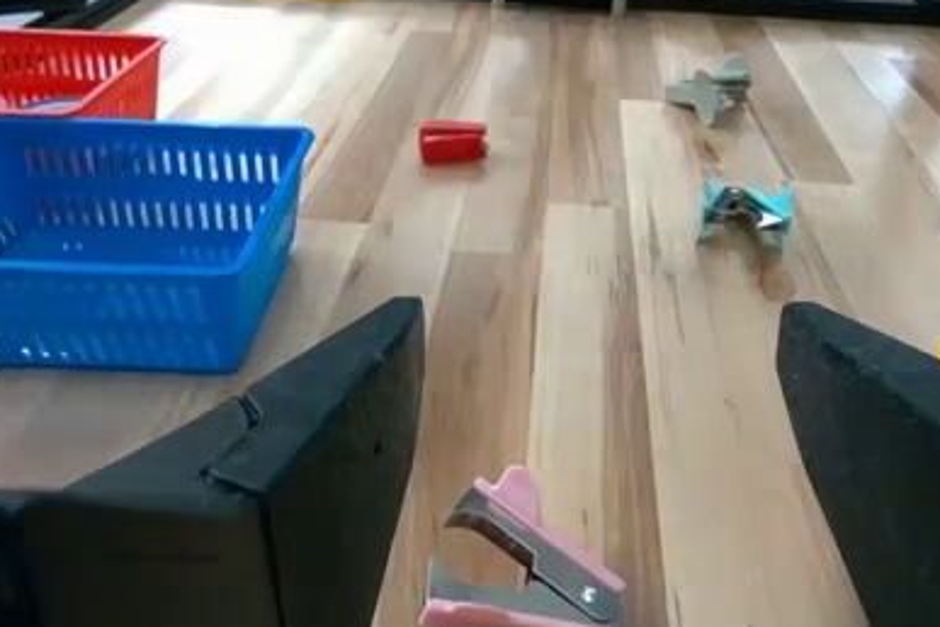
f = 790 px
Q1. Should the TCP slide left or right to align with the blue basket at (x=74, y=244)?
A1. left

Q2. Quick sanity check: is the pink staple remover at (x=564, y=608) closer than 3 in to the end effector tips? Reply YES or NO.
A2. NO

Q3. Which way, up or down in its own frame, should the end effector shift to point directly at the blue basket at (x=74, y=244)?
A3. down

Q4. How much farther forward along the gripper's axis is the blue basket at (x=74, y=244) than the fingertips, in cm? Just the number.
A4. 24.6

